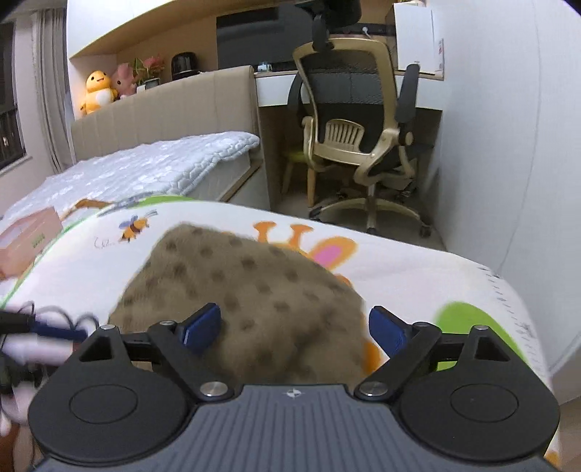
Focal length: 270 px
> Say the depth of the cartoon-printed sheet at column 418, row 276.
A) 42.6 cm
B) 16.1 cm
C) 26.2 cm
C
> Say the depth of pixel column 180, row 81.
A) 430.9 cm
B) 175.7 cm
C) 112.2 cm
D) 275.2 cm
C
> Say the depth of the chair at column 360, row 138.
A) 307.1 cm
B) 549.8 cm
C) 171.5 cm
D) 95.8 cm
D
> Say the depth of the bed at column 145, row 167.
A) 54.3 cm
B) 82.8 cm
B
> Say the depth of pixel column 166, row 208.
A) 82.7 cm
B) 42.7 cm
B
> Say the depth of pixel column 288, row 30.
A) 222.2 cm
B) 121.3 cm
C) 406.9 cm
B
